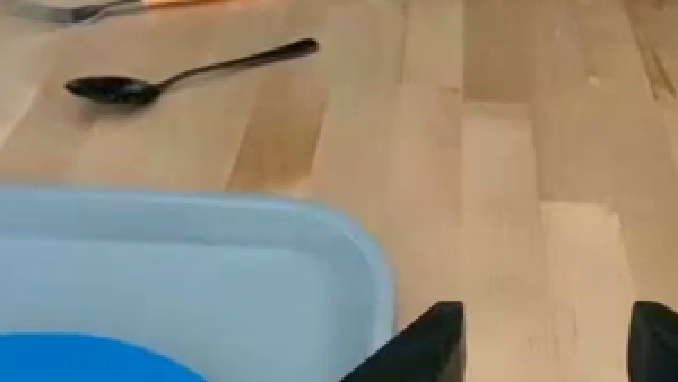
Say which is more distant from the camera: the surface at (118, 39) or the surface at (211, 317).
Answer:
surface at (118, 39)
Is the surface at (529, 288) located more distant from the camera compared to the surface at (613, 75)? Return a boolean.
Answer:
false
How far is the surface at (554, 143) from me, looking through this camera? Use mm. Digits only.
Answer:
485
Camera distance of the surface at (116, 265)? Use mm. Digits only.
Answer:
419
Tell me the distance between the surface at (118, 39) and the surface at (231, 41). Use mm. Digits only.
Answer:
82
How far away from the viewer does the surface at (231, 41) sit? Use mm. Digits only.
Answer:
586
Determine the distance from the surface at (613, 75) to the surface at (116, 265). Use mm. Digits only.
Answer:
377
